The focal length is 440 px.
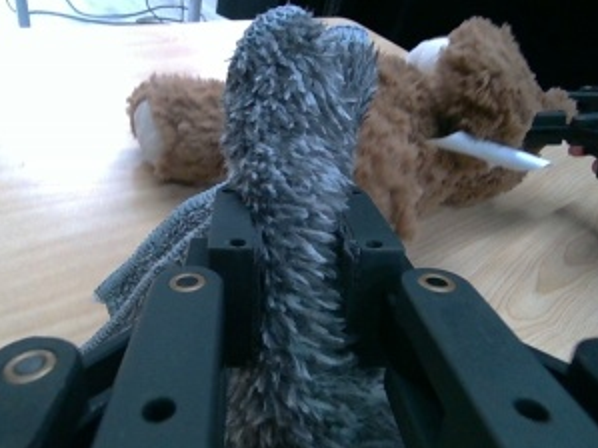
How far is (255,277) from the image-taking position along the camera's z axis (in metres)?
0.08

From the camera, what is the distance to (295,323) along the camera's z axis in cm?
8.6

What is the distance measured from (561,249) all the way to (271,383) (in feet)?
1.18

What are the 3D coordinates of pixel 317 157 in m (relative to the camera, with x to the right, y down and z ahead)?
(0.004, -0.015, 0.099)

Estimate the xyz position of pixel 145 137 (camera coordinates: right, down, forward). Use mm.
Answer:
(-103, -58, 280)

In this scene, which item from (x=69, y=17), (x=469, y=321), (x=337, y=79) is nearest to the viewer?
(x=469, y=321)

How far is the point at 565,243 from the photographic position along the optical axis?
0.38 m

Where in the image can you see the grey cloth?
(291, 185)

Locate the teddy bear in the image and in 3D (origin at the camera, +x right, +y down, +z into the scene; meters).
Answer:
[437,113], at (0.093, -0.075, 0.303)

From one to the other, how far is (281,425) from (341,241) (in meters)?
0.04

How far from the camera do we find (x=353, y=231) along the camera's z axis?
0.09 m

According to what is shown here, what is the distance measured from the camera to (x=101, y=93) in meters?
0.38

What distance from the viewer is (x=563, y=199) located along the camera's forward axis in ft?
1.43

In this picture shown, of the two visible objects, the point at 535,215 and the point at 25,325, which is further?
the point at 535,215

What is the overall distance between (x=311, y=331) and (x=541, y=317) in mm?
273

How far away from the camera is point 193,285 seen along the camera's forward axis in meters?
0.08

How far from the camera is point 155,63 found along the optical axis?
0.45 metres

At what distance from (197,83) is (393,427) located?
0.821ft

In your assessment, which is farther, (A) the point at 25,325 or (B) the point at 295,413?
(A) the point at 25,325
